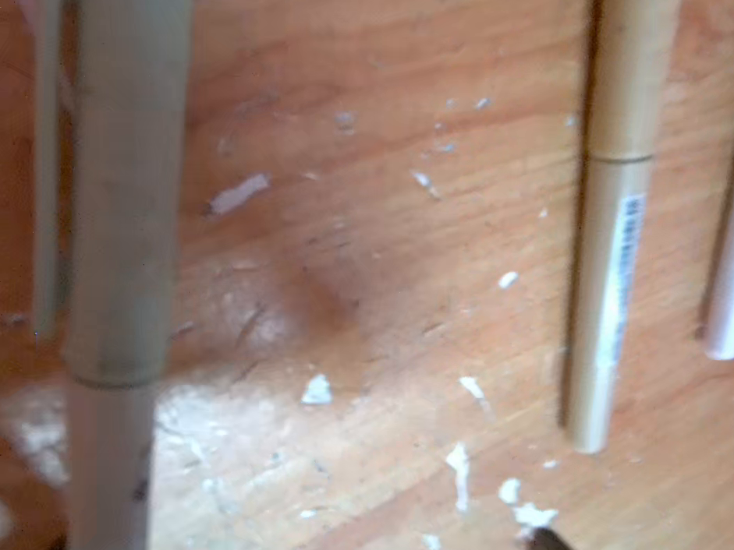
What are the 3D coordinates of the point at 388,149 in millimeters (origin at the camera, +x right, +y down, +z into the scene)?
(3, -21, 96)

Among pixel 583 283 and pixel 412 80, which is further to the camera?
pixel 583 283

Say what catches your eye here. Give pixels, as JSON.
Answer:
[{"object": "capped pale green pen", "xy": [118, 217]}]

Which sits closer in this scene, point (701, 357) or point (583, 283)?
point (583, 283)

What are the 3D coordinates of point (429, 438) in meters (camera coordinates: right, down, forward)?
(0.014, 0.037, 0.132)

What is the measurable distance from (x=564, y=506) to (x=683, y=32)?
13.1 centimetres

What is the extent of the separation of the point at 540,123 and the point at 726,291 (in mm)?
95

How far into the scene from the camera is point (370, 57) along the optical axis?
0.287ft

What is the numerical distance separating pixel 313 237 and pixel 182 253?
0.024 metres

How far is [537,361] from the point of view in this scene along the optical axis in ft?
0.470

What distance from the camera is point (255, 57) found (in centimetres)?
7.7

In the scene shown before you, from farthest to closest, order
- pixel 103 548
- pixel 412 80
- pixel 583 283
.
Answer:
pixel 583 283
pixel 412 80
pixel 103 548

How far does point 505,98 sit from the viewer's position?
0.107 meters

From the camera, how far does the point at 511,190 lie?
116 mm

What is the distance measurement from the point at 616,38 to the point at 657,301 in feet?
0.269

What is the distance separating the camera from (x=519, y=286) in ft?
0.423

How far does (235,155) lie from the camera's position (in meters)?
0.081

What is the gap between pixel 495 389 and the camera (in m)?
0.138
